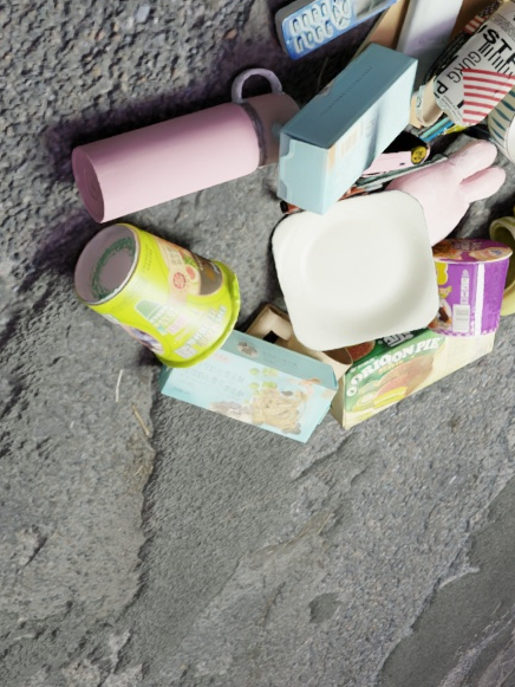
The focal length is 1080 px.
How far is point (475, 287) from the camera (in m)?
1.211
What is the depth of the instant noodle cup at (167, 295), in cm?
98.6
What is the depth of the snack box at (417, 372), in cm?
135.2
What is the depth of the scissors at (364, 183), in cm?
101.9
